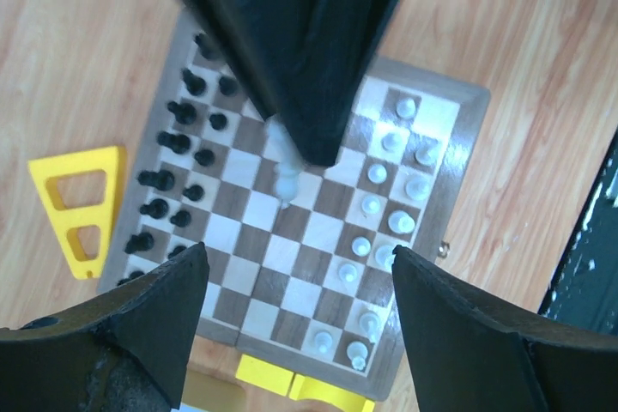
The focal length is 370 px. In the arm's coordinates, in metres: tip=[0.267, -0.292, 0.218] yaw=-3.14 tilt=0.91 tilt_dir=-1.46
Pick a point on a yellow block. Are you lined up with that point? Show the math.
Yellow block: at (257, 372)
Where the gripper would land if lowered vertically: (328, 231)
Error right in the image ≈ -0.062 m
Error up in the image ≈ -0.131 m
Image right, in the arm's axes = (cos(yaw), sin(yaw)) = (cos(-3.14), sin(-3.14)) = (-1.000, -0.002)
Image up, in the arm's axes = (-sin(yaw), cos(yaw)) = (0.002, -1.000)
Move = error right × image right + error up × image up = -0.062 × (-1.000, -0.002) + (-0.131) × (0.002, -1.000) = (0.062, 0.131) m
New position = tip + move = (0.267, -0.292) + (0.062, 0.131) = (0.329, -0.161) m
Length of the move = √(0.062² + 0.131²) = 0.145 m
Lined up (within 0.02 m)? 0.145 ≥ 0.02, so no
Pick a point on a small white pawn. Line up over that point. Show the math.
Small white pawn: at (356, 351)
Where the gripper would land if lowered vertically: (328, 231)
Error right in the image ≈ 0.027 m
Error up in the image ≈ -0.104 m
Image right, in the arm's axes = (cos(yaw), sin(yaw)) = (cos(-3.14), sin(-3.14)) = (-1.000, -0.002)
Image up, in the arm's axes = (-sin(yaw), cos(yaw)) = (0.002, -1.000)
Move = error right × image right + error up × image up = 0.027 × (-1.000, -0.002) + (-0.104) × (0.002, -1.000) = (-0.027, 0.104) m
New position = tip + move = (0.267, -0.292) + (-0.027, 0.104) = (0.240, -0.188) m
Length of the move = √((-0.027)² + 0.104²) = 0.107 m
Lined up already (within 0.02 m)? 0.107 ≥ 0.02, so no
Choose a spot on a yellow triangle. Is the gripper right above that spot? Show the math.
Yellow triangle: at (106, 159)
Where the gripper would land if lowered vertically: (328, 231)
Error right in the image ≈ -0.215 m
Error up in the image ≈ 0.065 m
Image right, in the arm's axes = (cos(yaw), sin(yaw)) = (cos(-3.14), sin(-3.14)) = (-1.000, -0.002)
Image up, in the arm's axes = (-sin(yaw), cos(yaw)) = (0.002, -1.000)
Move = error right × image right + error up × image up = -0.215 × (-1.000, -0.002) + 0.065 × (0.002, -1.000) = (0.215, -0.065) m
New position = tip + move = (0.267, -0.292) + (0.215, -0.065) = (0.482, -0.357) m
Length of the move = √(0.215² + (-0.065)²) = 0.225 m
Lined up (within 0.02 m)? 0.225 ≥ 0.02, so no
